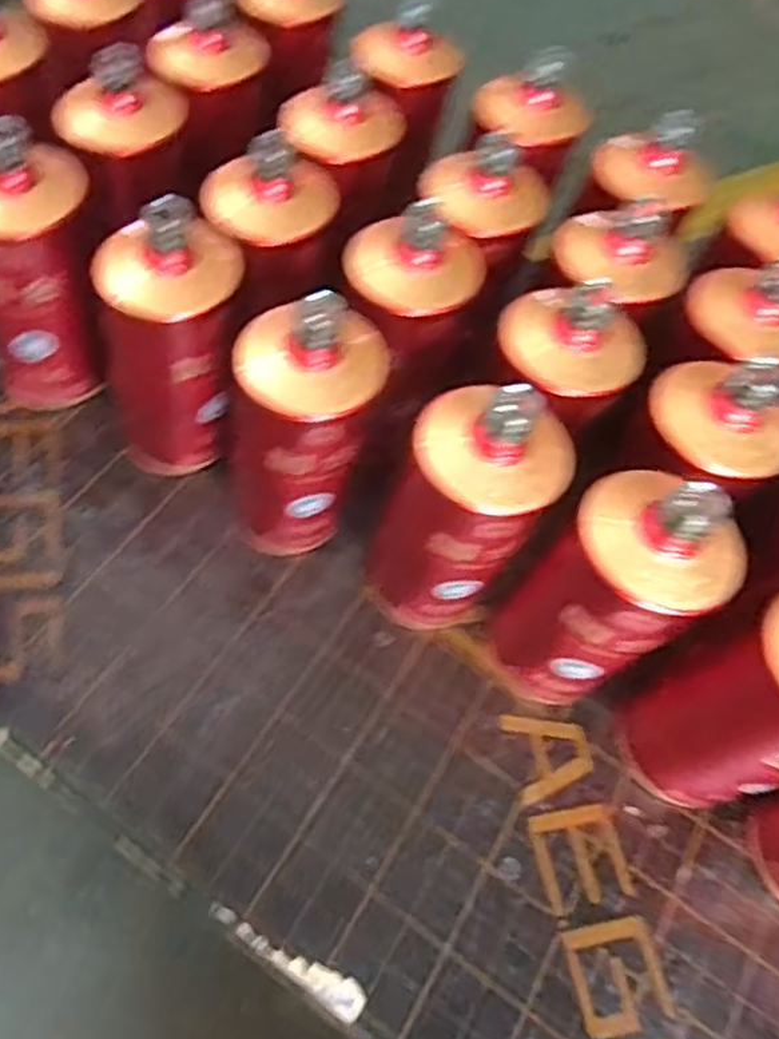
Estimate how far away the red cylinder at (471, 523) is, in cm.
47.2
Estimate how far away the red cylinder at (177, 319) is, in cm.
51.3
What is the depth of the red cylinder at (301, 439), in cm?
49.1
